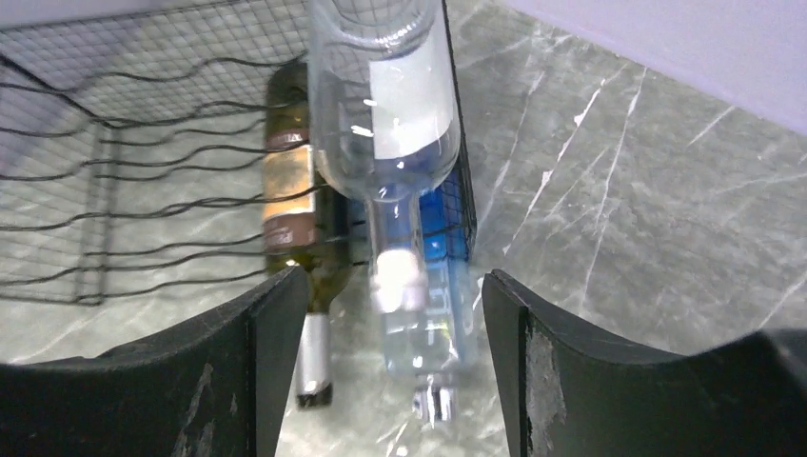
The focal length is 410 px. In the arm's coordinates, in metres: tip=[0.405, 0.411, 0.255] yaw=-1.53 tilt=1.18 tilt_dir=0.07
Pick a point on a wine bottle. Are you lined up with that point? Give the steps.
Wine bottle: pixel (306, 219)
Where the gripper would land, going straight down: (410, 303)
Offset right in the image ≈ -0.088 m
Offset up in the image ≈ 0.075 m
Image right, in the arm's axes = (cos(yaw), sin(yaw)) = (cos(-1.53), sin(-1.53)) = (0.041, -0.999)
Image up, in the arm's axes = (-sin(yaw), cos(yaw)) = (0.999, 0.041)
Move = offset right * image right + offset up * image up = -0.088 * (0.041, -0.999) + 0.075 * (0.999, 0.041) = (0.071, 0.091) m
Target = tip + move = (0.405, 0.411) + (0.071, 0.091) = (0.476, 0.502) m
Length of the move = sqrt(0.071^2 + 0.091^2) = 0.115 m
Lined up (within 0.02 m)? 0.115 >= 0.02, so no
